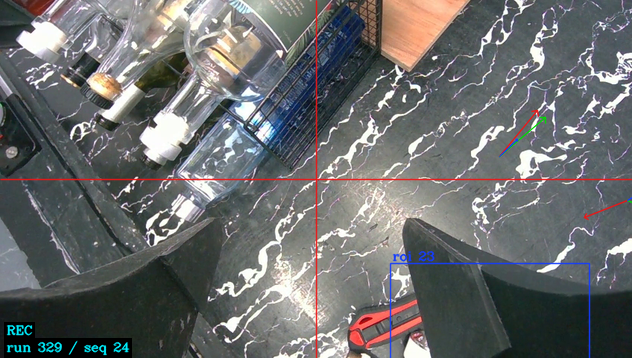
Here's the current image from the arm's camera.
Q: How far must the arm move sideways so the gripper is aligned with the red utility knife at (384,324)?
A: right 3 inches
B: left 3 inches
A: A
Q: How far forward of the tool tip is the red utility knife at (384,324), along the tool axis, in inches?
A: 1 inch.
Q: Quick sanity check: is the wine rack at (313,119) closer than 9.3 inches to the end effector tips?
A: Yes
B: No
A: B
